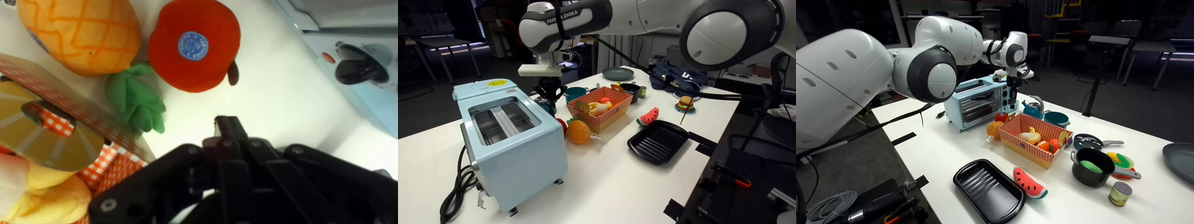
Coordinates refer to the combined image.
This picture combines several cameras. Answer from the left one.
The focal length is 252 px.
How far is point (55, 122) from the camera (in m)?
0.27
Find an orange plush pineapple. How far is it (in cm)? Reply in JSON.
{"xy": [78, 28], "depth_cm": 17.8}
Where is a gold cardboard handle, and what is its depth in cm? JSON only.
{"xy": [34, 142], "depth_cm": 15.0}
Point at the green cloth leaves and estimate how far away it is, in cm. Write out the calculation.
Location: (140, 100)
Opposite edges: (115, 109), (159, 95)
Size in pixels = √((159 − 115)² + (109 − 95)²) = 46 px
Actual size ≈ 4.4 cm
Distance from the camera = focal length × actual size / size in pixels = 252 × 4.4 / 46 = 24.1 cm
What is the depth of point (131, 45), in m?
0.21
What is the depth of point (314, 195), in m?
0.08
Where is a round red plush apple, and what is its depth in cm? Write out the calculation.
Location: (195, 45)
Opposite edges: (149, 41), (239, 46)
Size in pixels = √((239 − 149)² + (46 − 41)²) = 90 px
Actual size ≈ 7.0 cm
Distance from the camera = focal length × actual size / size in pixels = 252 × 7.0 / 90 = 19.6 cm
